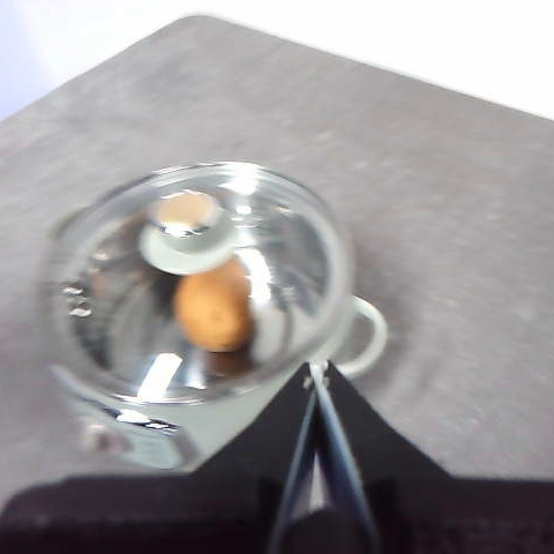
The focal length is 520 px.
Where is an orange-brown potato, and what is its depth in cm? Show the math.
Position in the image: (211, 299)
Edge pixels: (179, 325), (247, 299)
Size in the image = √((247 - 179)² + (325 - 299)²) = 73 px
Actual size ≈ 6.0 cm
Depth = focal length · actual size / size in the image = 520 · 6.0 / 73 = 42.7 cm
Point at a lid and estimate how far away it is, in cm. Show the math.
Position in the image: (227, 245)
Edge pixels: (42, 299), (352, 267)
Size in the image = √((352 - 42)² + (299 - 267)²) = 312 px
Actual size ≈ 23.9 cm
Depth = focal length · actual size / size in the image = 520 · 23.9 / 312 = 39.8 cm
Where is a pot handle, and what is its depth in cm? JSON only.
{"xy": [379, 326], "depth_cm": 38.6}
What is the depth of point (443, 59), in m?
0.780
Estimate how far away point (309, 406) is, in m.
0.105
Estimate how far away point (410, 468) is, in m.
0.082
